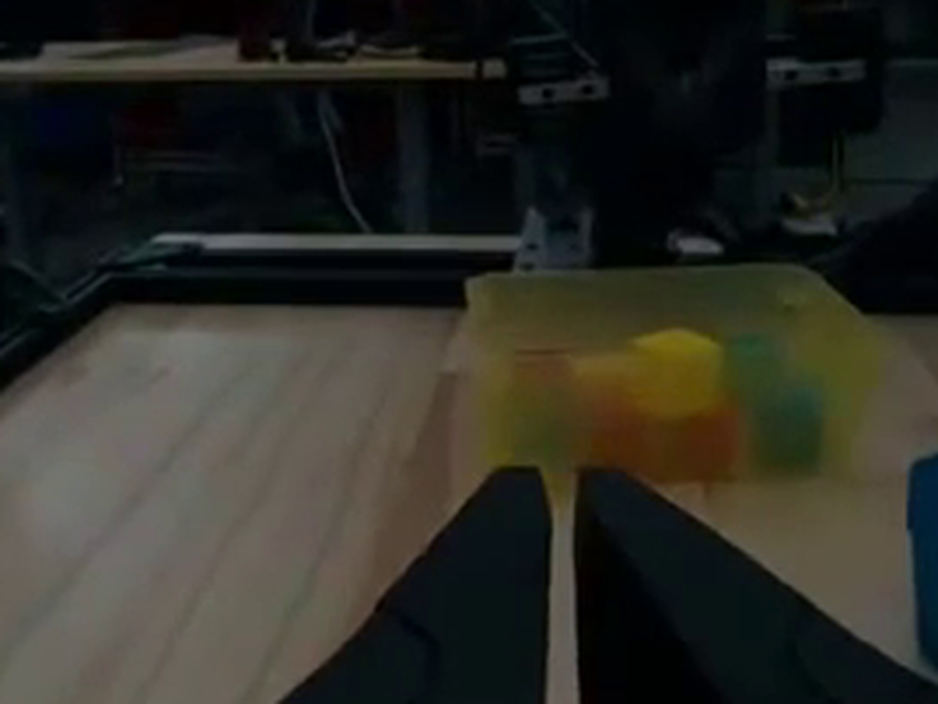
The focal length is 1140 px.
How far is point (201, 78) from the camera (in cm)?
281.1
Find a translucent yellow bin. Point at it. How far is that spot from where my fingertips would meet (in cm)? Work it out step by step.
Where the fingertips would meet: at (572, 527), depth ≈ 11.0 cm
Translucent yellow bin: at (687, 373), depth ≈ 51.3 cm
Forward = object depth - fingertip depth = 51.3 - 11.0 = 40.3 cm
Right of the fingertips ≈ 9.0 cm
Down from the fingertips ≈ 0.1 cm
Distance = √(forward² + right² + down²) = √(40.3² + 9.0² + 0.1²) = 41.3 cm
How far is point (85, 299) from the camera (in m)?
0.759
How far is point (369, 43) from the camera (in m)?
3.084
